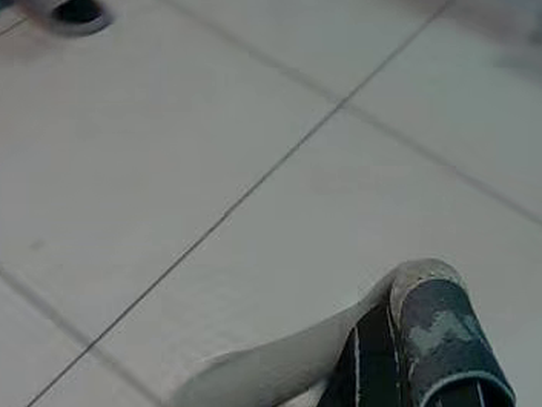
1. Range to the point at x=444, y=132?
104.5 cm
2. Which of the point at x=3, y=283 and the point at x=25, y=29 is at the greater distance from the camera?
the point at x=25, y=29
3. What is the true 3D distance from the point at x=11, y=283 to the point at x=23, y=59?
43.0 cm
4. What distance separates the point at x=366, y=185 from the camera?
98.8 cm
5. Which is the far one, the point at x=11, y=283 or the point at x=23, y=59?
the point at x=23, y=59
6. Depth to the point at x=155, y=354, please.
86.0 cm
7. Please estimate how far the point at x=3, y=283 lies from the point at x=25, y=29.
50.1 cm
